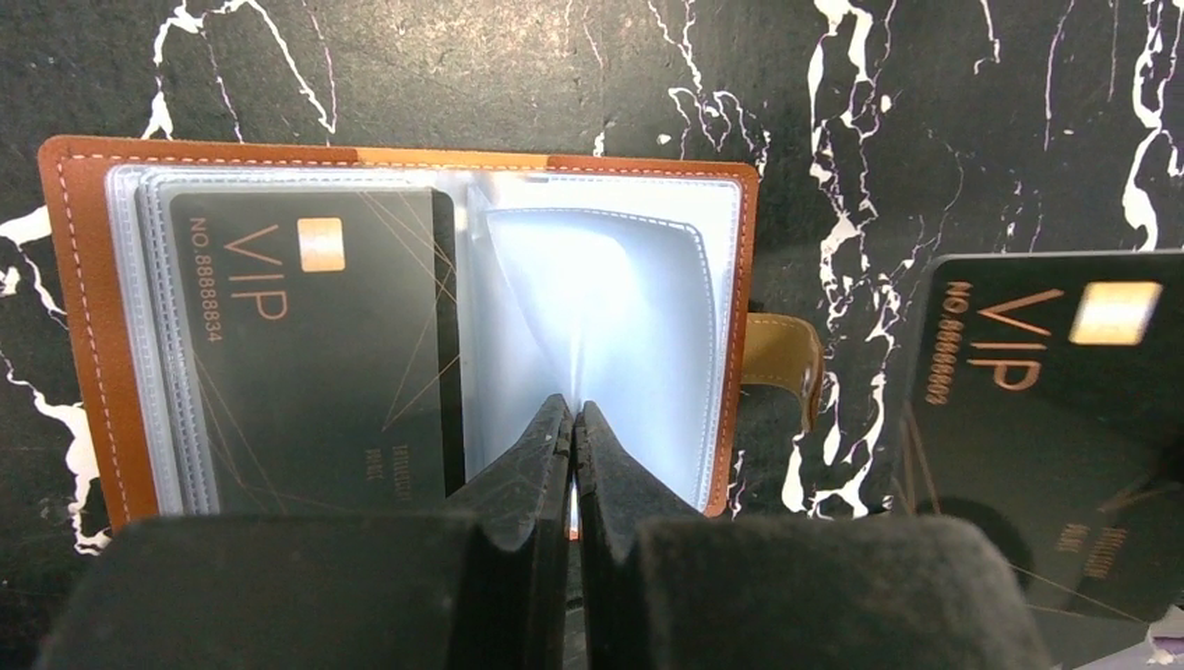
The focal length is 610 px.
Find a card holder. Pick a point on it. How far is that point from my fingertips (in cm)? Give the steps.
Where the fingertips would meet: pixel (571, 412), depth ≈ 14.9 cm
Card holder: pixel (342, 303), depth ≈ 12.9 cm
Ahead = object depth − fingertip depth = 12.9 − 14.9 = -2.0 cm
Right of the fingertips ≈ -4.9 cm
Down from the fingertips ≈ -2.6 cm
Total distance = √(ahead² + right² + down²) = √((-2.0)² + (-4.9)² + (-2.6)²) = 5.9 cm
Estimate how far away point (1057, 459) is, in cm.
10.5
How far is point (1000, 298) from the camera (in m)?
0.094
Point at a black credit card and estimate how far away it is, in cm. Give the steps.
Pixel: (319, 268)
Edge pixels: (189, 350), (457, 339)
Size in the image = √((457 − 189)² + (350 − 339)²) = 268 px
True size ≈ 5.5 cm
Distance = focal length × true size / size in the image = 610 × 5.5 / 268 = 12.5 cm
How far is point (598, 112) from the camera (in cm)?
15.0
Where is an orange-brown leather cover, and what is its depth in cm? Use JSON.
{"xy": [76, 159], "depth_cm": 11.6}
